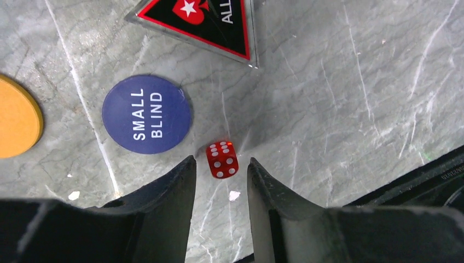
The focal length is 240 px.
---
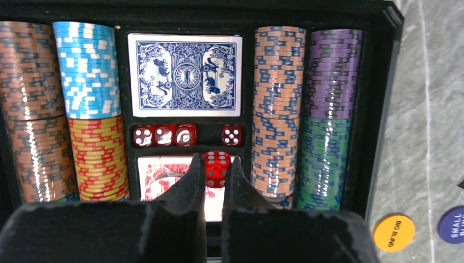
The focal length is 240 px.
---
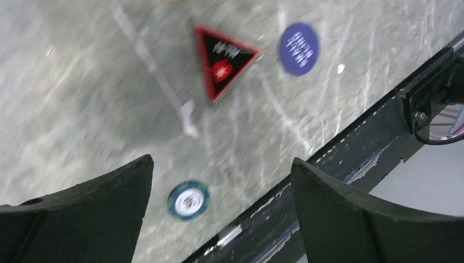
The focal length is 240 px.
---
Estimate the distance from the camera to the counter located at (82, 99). 16.0 centimetres
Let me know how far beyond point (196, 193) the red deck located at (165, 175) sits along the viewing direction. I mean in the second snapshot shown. 12.1 centimetres
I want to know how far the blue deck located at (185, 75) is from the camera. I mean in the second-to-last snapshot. 19.2 centimetres
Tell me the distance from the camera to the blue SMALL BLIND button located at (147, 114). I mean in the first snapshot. 13.3 centimetres
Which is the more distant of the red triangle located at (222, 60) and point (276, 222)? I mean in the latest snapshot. point (276, 222)
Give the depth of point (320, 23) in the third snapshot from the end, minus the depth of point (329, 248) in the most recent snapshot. 4.5 centimetres
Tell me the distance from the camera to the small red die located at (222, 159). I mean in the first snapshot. 14.1 centimetres
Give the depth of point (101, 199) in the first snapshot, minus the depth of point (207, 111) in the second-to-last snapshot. -4.6 centimetres
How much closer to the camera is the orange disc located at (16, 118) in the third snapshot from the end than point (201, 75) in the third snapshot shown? 7.2 centimetres
